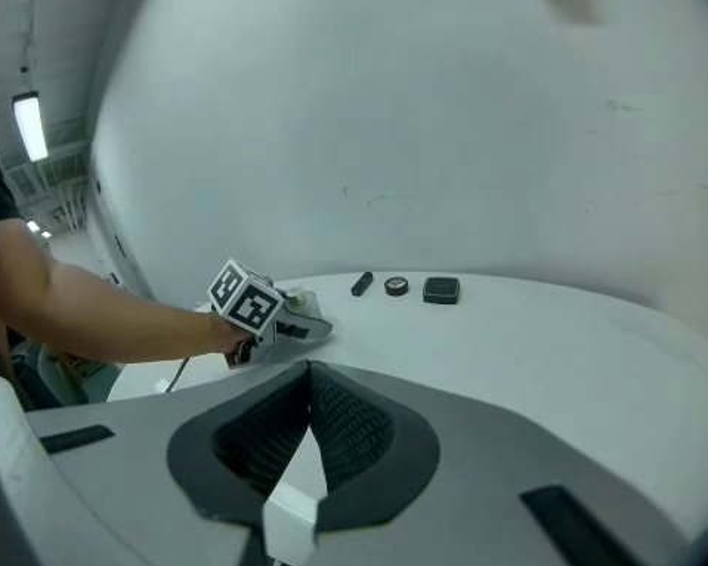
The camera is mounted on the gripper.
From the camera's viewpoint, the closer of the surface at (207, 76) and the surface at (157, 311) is the surface at (157, 311).
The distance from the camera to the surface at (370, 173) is 45.8 centimetres.
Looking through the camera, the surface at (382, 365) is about 34.0 centimetres away.
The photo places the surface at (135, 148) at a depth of 77.4 centimetres.
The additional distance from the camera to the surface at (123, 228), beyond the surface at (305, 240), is 92.2 centimetres.
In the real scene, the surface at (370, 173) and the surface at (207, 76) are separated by 62.5 centimetres, point to point.
